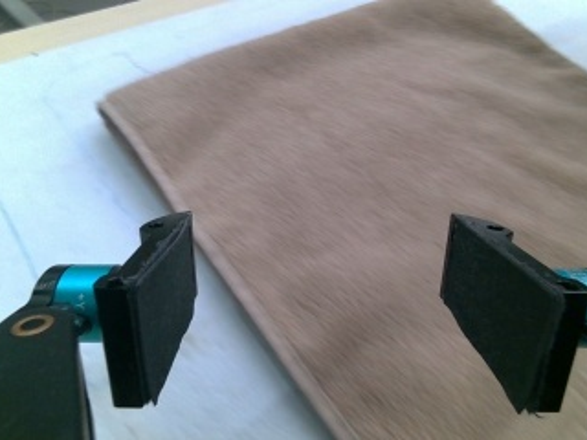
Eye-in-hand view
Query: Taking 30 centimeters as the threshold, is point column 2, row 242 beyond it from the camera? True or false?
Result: False
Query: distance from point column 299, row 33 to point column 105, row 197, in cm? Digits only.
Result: 19.2
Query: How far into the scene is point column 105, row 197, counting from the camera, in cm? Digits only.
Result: 22.4
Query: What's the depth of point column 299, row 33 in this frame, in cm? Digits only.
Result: 30.6
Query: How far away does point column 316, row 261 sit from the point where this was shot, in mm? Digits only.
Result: 210
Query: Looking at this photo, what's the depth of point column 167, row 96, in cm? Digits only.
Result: 24.8
